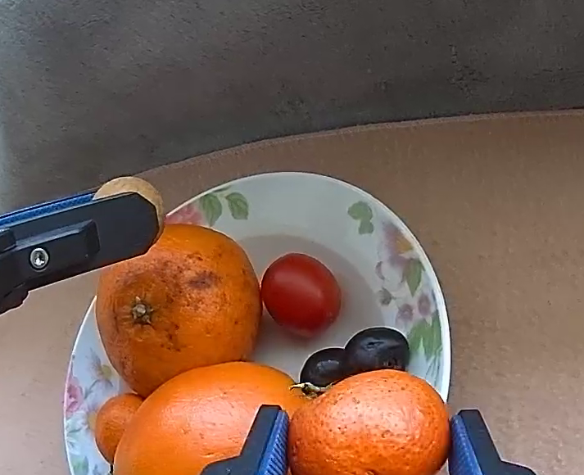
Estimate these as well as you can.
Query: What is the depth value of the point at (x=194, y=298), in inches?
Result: Approximately 7.1in.
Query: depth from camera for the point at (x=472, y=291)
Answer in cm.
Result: Approximately 18.5cm.
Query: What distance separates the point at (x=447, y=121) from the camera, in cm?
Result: Approximately 22.5cm.
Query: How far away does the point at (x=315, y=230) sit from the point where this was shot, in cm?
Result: Approximately 21.2cm.
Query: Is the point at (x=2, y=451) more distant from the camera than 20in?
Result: No.
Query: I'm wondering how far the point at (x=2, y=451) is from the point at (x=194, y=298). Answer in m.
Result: Approximately 0.206m.
